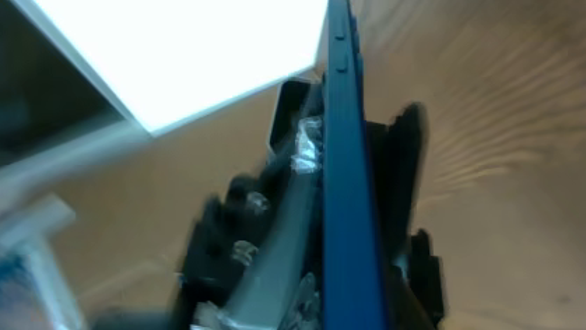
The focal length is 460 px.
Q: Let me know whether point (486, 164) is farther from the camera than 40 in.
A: no
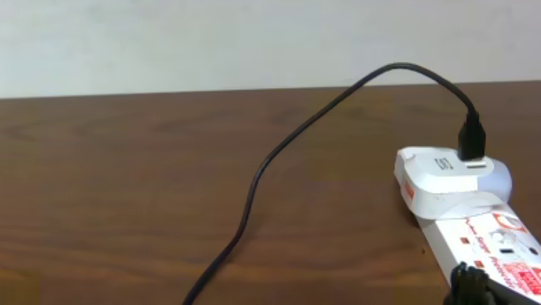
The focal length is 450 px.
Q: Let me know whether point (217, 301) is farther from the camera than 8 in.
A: yes
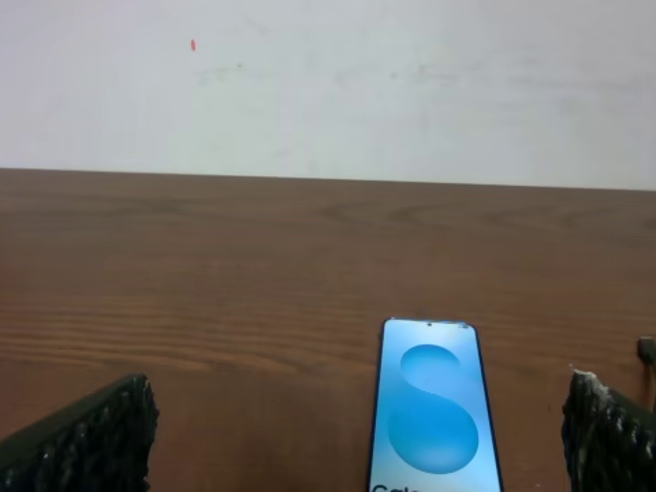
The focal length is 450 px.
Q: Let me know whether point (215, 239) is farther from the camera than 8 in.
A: yes
